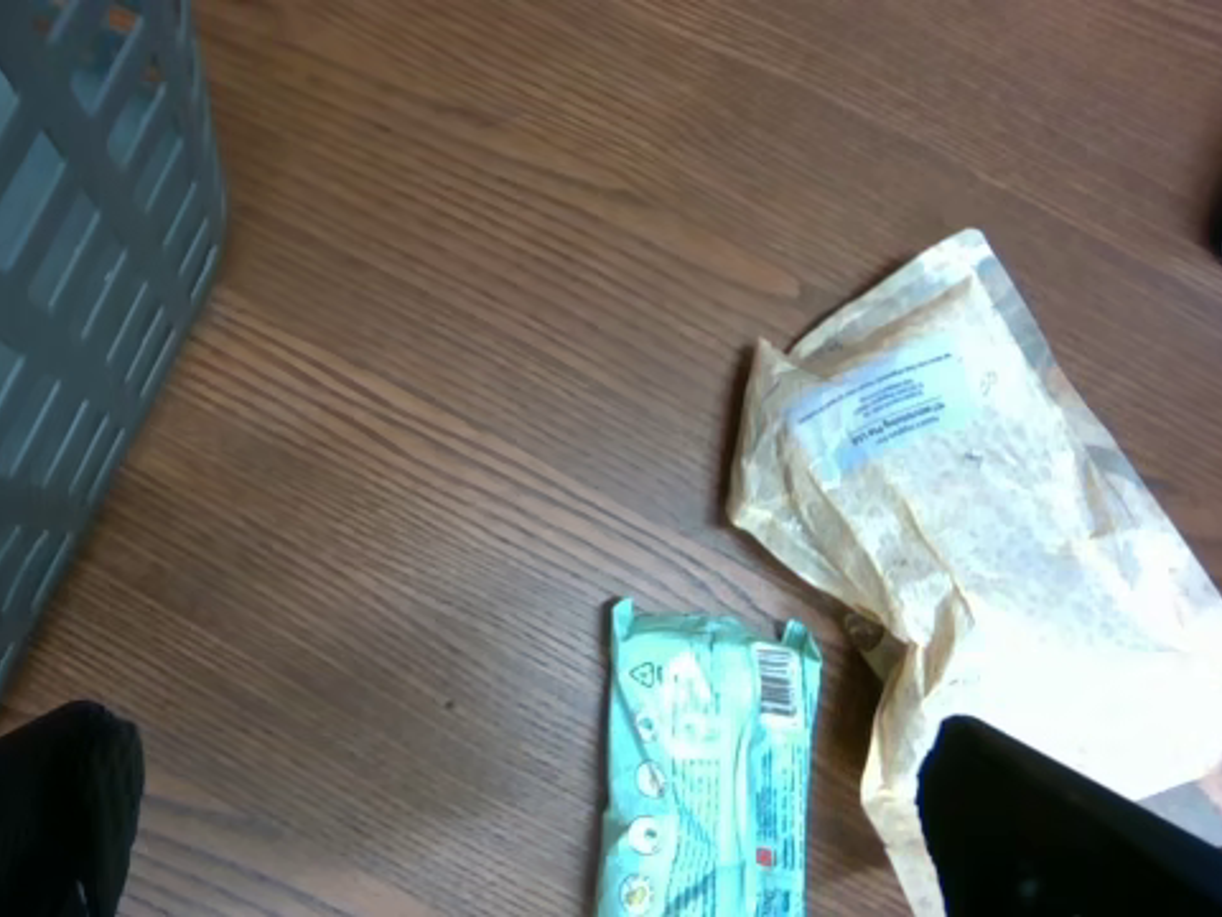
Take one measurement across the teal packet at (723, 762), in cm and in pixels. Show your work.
True size ≈ 7.0 cm
Edge pixels: (609, 757), (808, 767)
Size in pixels = √((808 - 609)² + (767 - 757)²) = 199 px
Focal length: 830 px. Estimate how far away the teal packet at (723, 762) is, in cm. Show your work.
Depth = focal length × true size / size in pixels = 830 × 7.0 / 199 = 29.2 cm
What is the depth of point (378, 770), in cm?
30.0
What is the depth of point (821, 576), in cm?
31.1
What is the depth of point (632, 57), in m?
0.365
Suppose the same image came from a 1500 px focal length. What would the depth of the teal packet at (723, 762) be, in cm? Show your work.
Depth = focal length × true size / size in pixels = 1500 × 7.0 / 199 = 52.8 cm
